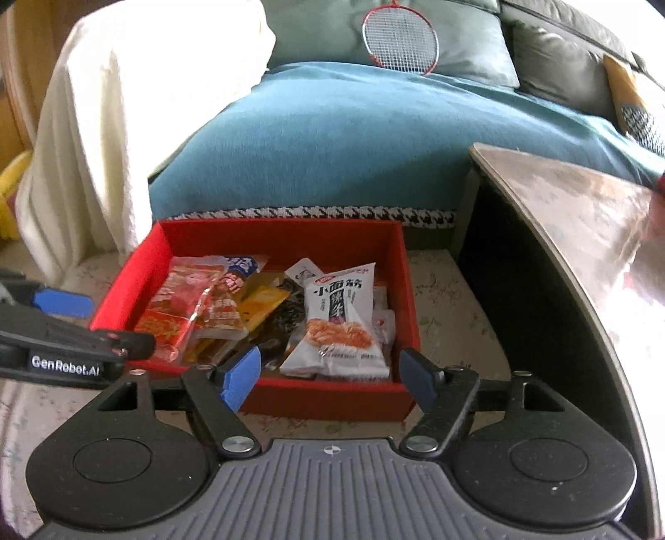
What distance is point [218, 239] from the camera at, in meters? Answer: 0.336m
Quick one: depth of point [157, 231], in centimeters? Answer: 32.2cm
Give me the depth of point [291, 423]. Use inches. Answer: 9.3in
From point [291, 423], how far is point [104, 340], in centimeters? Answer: 16.4cm
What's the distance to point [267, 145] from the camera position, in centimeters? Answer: 29.6cm
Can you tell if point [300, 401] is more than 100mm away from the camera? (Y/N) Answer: Y
